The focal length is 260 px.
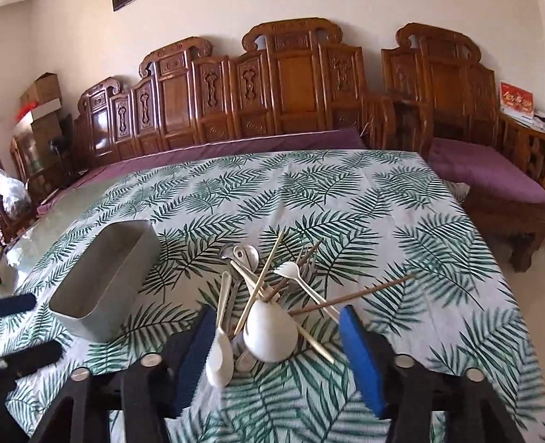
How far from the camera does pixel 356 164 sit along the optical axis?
23.06 inches

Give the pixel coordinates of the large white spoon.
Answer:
[268,332]

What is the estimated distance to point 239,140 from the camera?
1.275 meters

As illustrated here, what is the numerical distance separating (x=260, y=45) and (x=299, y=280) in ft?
4.394

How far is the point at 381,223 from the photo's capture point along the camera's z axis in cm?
38.3

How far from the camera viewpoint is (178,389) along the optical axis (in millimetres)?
64

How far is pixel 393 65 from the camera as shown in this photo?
3.379 feet

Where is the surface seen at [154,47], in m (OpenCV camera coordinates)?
(-0.743, -1.128, 1.223)

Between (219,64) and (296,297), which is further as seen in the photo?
(219,64)

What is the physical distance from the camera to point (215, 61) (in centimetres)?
121.0

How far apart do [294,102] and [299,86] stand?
0.289 ft

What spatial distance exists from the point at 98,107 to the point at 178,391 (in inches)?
81.84

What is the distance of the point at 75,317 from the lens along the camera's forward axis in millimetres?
293

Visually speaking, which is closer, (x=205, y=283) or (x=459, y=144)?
(x=205, y=283)

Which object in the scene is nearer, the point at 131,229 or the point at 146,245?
the point at 146,245

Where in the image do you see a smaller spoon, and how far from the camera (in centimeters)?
(220, 362), 21.6 centimeters

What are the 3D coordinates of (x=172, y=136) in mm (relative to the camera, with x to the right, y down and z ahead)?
(-603, -529, 1420)

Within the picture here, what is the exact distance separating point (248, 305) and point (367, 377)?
0.205 metres

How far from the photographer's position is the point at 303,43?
1088 millimetres
